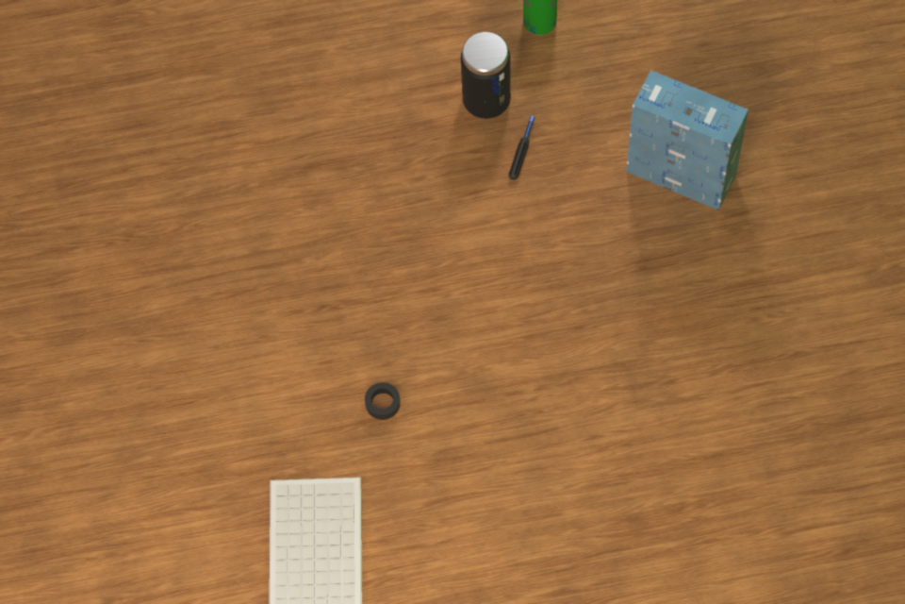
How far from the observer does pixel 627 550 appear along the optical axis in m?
3.07

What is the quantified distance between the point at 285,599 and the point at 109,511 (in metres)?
0.29

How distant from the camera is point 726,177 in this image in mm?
3212

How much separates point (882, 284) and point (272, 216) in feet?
3.03

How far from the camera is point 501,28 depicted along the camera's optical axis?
11.272 feet

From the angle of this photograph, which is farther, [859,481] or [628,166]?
[628,166]

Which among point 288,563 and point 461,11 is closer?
point 288,563

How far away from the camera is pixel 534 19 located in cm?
338.5

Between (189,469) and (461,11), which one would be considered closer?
(189,469)

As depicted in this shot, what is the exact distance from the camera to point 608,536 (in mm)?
3083

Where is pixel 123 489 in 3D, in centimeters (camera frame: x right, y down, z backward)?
(-47.4, 27.0, -313.3)

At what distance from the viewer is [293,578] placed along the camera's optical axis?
3.05 meters

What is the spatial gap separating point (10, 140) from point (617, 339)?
3.262ft

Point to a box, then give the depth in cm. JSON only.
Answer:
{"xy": [685, 140], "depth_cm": 315.2}

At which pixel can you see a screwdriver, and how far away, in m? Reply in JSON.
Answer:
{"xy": [520, 152], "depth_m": 3.326}

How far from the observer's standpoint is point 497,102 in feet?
10.91

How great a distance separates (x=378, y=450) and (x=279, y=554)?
0.21 m

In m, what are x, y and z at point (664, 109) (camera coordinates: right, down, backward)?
(0.305, -0.278, -3.132)

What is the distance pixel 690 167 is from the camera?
10.553ft
